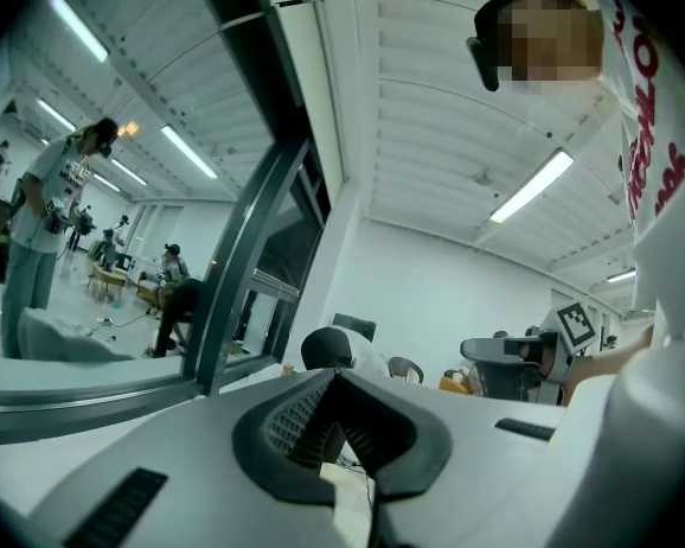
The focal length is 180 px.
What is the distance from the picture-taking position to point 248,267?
0.901 m

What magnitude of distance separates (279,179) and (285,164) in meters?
0.140

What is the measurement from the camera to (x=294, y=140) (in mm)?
1128

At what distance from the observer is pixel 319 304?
187.2 cm

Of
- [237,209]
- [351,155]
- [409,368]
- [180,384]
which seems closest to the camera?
[180,384]

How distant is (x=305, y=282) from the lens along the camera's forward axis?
1.951 meters

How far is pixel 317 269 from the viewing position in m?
1.979

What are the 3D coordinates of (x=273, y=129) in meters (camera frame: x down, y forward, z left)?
(-1.077, 1.083, 0.501)

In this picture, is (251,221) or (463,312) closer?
(251,221)

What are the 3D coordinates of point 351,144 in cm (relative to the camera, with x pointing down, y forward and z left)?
(-144.0, 175.6, -10.7)

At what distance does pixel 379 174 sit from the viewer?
2.626 meters

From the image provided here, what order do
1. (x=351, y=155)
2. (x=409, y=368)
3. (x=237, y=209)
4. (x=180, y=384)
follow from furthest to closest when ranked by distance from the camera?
(x=409, y=368) > (x=351, y=155) > (x=237, y=209) > (x=180, y=384)

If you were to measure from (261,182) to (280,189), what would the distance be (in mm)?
158

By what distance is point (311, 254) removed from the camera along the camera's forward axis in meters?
2.022

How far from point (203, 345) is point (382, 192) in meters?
3.255

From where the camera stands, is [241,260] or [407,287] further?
[407,287]

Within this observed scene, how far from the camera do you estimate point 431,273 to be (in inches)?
131.03

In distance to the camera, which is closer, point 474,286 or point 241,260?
point 241,260

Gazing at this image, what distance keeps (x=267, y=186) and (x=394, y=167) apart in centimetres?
211.2

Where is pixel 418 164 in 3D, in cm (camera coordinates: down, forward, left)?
(-152.8, 219.5, -106.3)

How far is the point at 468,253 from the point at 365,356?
3572 millimetres

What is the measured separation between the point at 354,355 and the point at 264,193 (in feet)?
3.682

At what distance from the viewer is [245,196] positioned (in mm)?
1004
